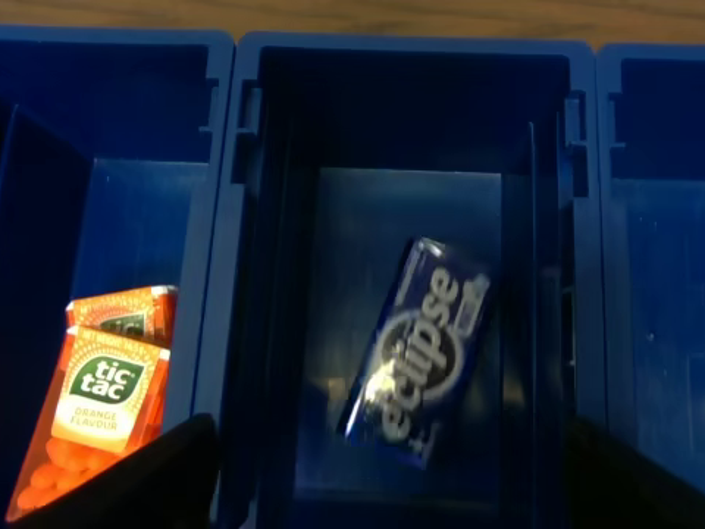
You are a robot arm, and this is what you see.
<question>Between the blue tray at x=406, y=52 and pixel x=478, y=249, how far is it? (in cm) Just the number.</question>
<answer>9.0</answer>
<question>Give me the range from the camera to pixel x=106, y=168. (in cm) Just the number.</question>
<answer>21.4</answer>
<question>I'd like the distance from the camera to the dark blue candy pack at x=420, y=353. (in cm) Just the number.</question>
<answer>16.7</answer>
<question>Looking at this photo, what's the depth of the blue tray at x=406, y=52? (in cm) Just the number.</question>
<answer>13.2</answer>
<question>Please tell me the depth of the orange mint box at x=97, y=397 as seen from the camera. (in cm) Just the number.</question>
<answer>15.8</answer>
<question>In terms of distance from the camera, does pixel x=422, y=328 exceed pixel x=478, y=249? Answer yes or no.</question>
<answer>no</answer>
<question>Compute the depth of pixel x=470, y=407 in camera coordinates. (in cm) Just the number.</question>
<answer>18.4</answer>
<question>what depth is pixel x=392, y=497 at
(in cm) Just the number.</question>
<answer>18.3</answer>
